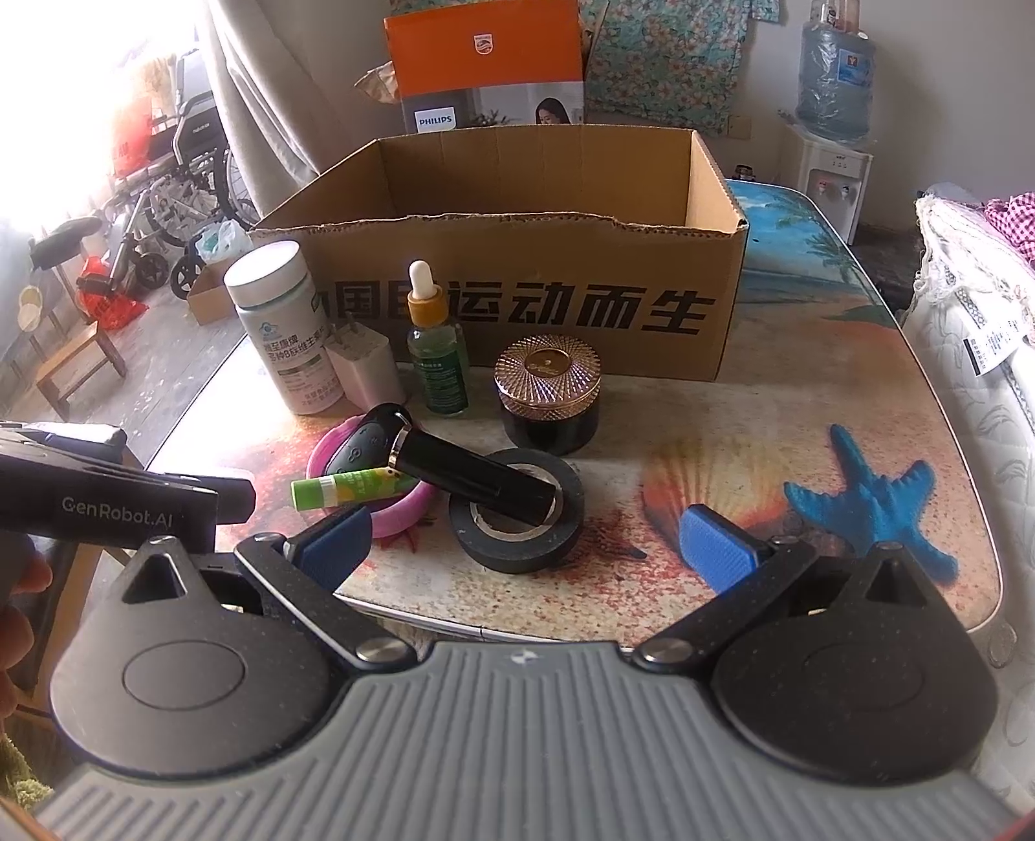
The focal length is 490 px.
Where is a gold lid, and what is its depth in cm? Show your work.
Location: (547, 395)
Edges: (495, 377), (599, 377)
Apparent size = 599 - 495 = 104 px
Physical size ≈ 5.6 cm
Distance = focal length · physical size / apparent size = 490 · 5.6 / 104 = 26.4 cm
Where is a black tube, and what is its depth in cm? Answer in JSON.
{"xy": [473, 479], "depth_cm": 23.2}
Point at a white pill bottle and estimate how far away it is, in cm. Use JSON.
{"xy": [285, 330], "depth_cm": 27.2}
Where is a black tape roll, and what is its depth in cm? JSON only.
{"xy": [518, 518], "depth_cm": 23.2}
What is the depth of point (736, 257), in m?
0.239
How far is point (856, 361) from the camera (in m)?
0.315
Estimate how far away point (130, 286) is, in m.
1.480
